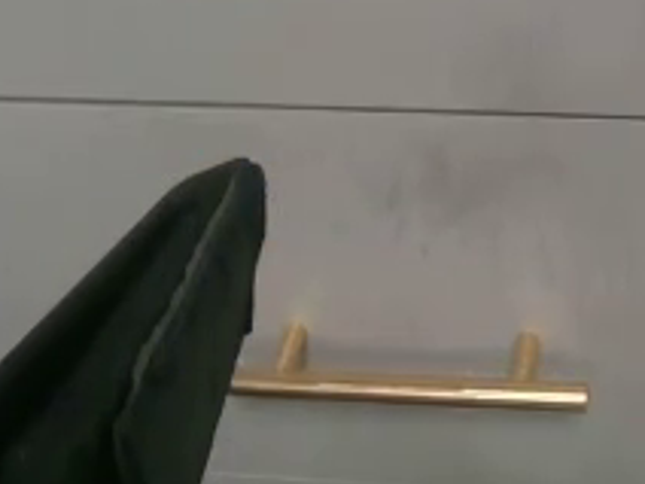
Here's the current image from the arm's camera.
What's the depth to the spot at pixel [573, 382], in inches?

16.0in

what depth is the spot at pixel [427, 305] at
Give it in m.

0.389m

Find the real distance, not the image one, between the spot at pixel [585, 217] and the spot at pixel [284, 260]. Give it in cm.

11.5cm

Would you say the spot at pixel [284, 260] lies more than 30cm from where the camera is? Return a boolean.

true

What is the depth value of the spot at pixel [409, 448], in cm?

46.4cm

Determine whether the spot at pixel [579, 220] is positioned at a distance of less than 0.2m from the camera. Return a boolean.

false

